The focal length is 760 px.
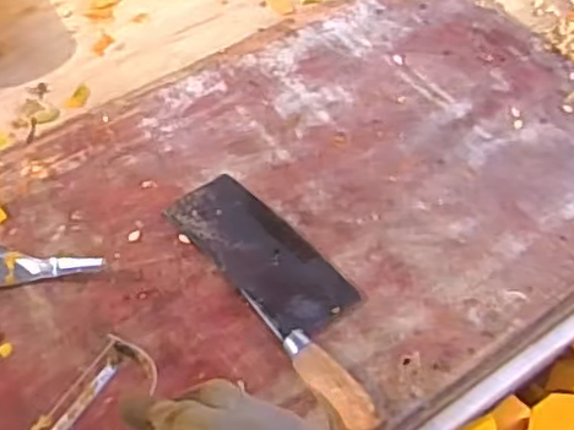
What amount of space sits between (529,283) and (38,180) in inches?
17.42

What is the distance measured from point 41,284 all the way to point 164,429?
0.902ft

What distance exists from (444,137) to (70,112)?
368mm

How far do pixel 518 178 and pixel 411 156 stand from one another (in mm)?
105

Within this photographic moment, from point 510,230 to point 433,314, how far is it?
121 millimetres

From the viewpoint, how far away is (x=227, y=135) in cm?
72.5

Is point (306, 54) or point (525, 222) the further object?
point (306, 54)

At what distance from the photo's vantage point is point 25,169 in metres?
0.679

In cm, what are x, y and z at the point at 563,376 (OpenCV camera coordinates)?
(26.0, 15.3, 71.9)

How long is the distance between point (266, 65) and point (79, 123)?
0.200 metres

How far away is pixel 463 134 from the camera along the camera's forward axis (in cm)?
75.4

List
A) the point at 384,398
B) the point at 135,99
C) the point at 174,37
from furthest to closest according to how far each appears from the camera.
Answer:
the point at 174,37 → the point at 135,99 → the point at 384,398

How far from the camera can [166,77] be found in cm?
76.7

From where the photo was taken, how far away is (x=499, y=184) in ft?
2.377

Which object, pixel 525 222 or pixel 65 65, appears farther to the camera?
pixel 65 65

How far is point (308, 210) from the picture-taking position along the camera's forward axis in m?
0.687

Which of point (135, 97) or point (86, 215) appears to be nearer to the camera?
point (86, 215)

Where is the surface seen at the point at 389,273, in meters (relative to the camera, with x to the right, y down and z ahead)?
(0.088, 0.051, 0.654)

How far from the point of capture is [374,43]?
0.815 meters

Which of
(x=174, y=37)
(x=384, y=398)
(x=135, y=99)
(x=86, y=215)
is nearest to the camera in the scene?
(x=384, y=398)

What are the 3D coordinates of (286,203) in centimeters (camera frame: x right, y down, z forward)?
(-0.1, -1.0, 68.8)

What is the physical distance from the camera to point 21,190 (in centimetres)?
66.6

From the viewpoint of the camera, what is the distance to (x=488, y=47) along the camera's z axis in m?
0.825
